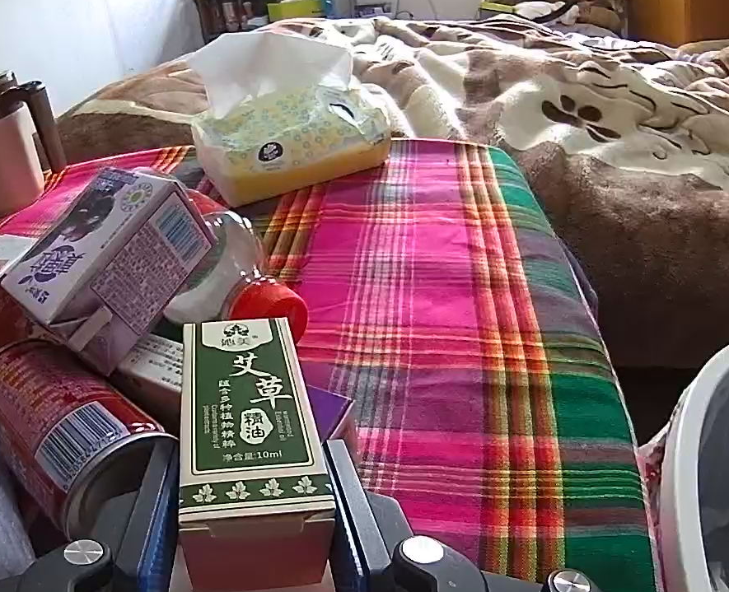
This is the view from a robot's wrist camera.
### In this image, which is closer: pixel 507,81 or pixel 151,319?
pixel 151,319

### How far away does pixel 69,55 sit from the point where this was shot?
1.366 m

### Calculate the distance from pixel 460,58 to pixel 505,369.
0.794 m

